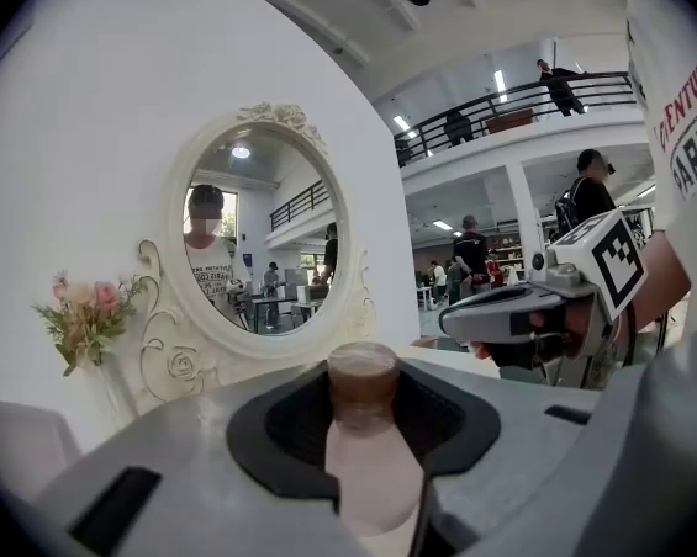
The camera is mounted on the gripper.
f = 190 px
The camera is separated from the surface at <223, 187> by 36.3 cm.
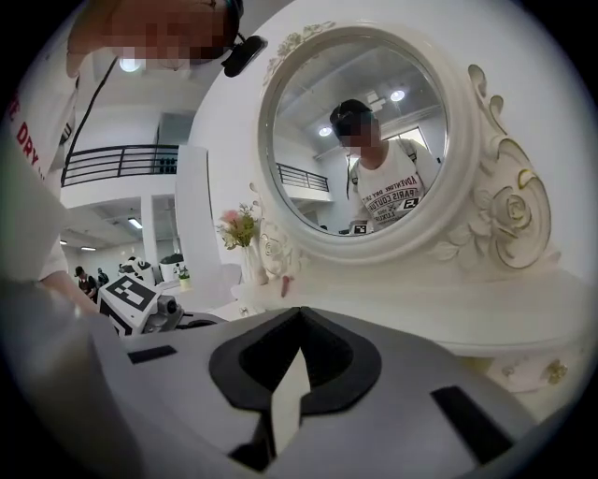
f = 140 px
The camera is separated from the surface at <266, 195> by 40.1 cm.
